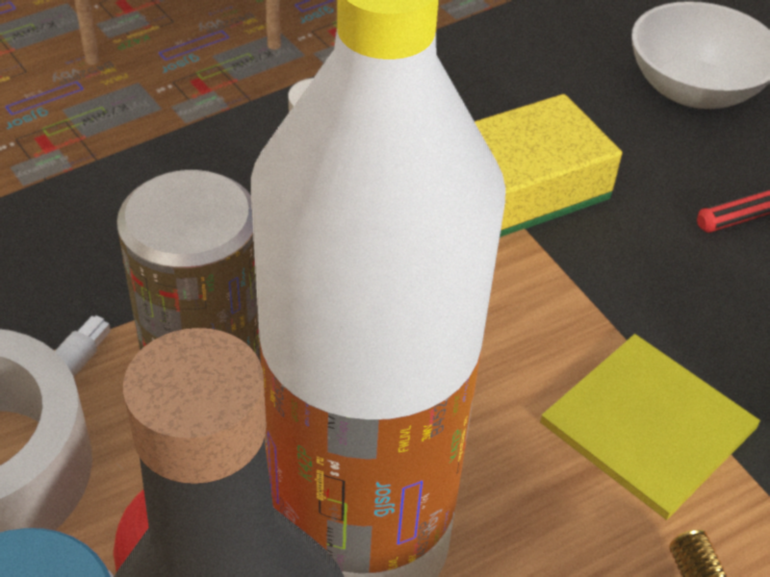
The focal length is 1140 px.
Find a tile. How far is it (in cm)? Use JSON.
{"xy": [650, 425], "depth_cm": 60.8}
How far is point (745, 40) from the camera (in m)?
0.828
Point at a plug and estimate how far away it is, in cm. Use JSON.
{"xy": [83, 343], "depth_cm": 62.1}
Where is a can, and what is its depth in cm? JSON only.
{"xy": [191, 257], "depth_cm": 52.1}
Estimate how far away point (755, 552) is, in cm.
56.6
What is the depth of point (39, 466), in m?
0.526
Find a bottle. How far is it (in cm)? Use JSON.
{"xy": [374, 292], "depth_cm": 37.0}
